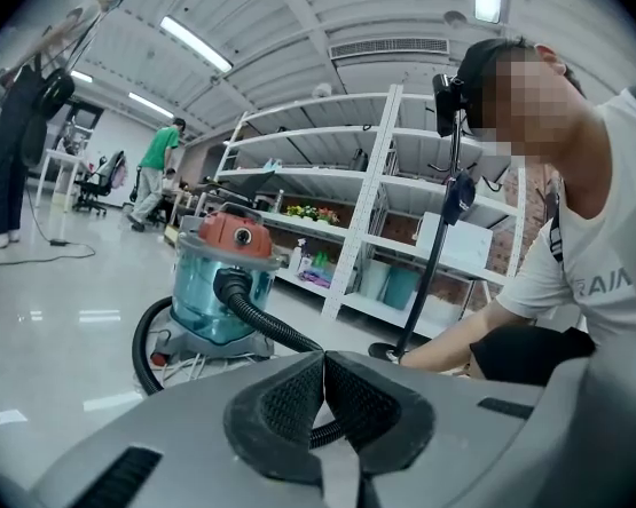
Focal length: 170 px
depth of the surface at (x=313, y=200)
2.028 m.
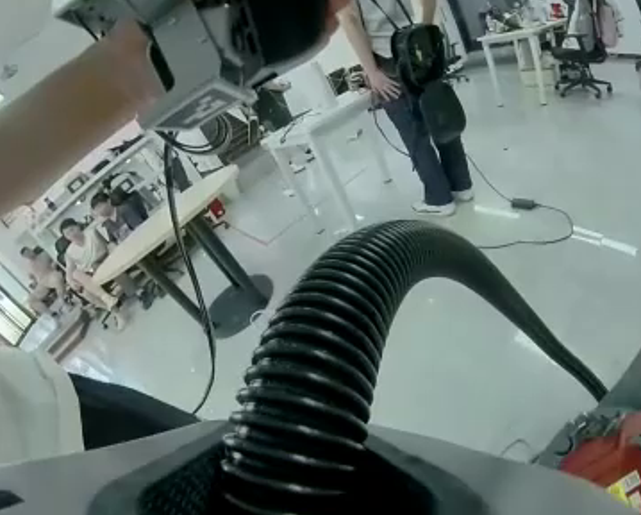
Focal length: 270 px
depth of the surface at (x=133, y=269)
2.464 m.
